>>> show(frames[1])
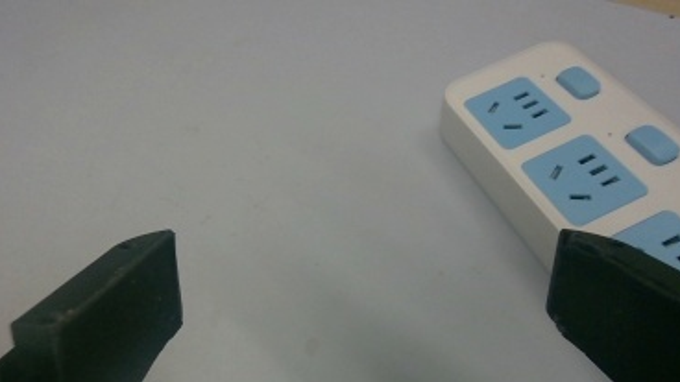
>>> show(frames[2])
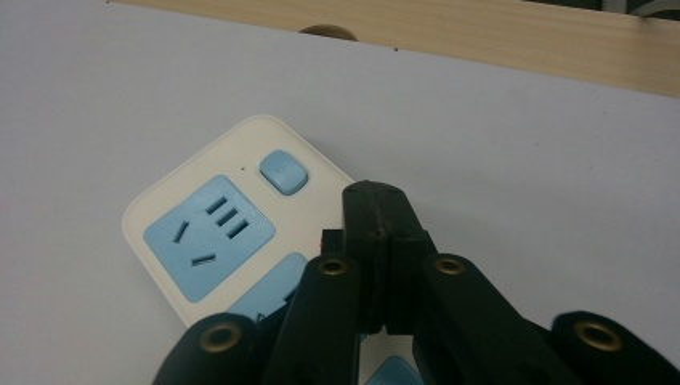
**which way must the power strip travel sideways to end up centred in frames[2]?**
Right

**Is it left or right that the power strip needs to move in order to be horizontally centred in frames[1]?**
Left

